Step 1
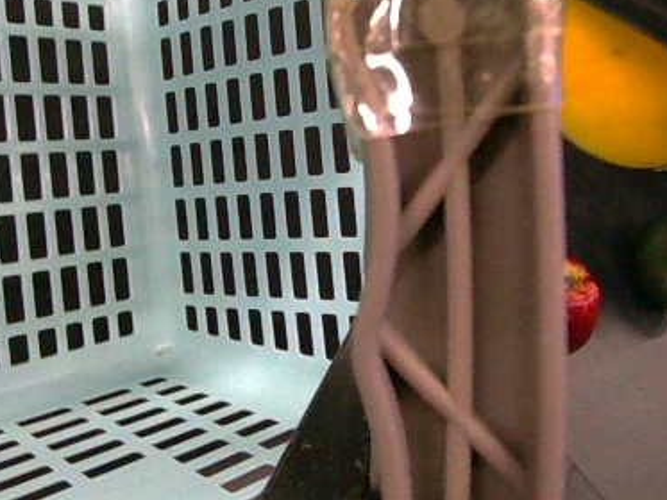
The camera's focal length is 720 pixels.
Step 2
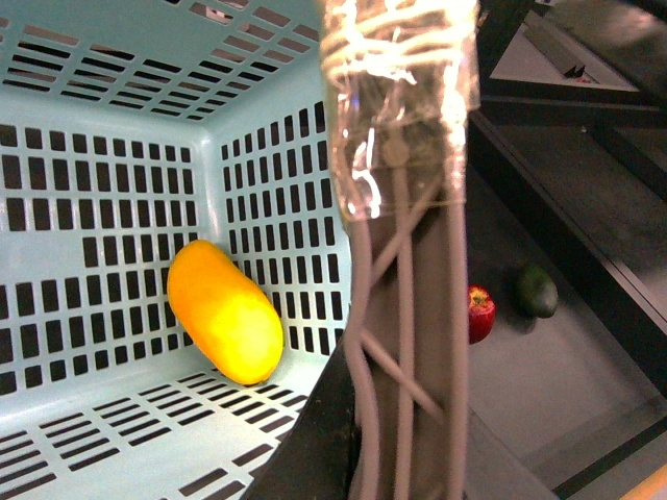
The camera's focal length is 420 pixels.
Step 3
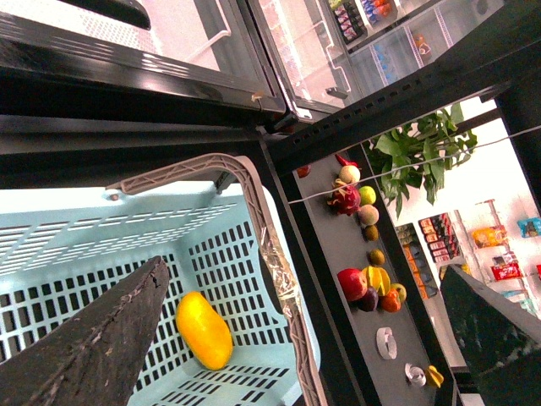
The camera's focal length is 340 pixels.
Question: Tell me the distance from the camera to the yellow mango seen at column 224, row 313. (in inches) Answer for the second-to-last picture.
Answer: 10.8

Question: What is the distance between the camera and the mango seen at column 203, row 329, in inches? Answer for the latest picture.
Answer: 20.3

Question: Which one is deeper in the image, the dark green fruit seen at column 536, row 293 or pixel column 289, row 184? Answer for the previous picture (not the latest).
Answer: dark green fruit seen at column 536, row 293

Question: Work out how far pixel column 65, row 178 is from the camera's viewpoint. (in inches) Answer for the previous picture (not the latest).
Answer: 11.0

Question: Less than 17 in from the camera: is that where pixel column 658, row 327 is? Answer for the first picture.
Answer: no

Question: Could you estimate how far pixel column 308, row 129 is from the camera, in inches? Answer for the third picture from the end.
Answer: 10.4

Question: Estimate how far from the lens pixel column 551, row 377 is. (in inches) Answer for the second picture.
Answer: 24.9

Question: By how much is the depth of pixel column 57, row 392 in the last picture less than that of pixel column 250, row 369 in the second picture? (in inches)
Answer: 9.0

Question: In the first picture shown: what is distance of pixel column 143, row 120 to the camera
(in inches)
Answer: 12.7

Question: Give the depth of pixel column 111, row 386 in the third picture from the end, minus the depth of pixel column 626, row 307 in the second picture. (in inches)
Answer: -15.6

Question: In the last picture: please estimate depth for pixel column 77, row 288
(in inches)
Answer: 17.2

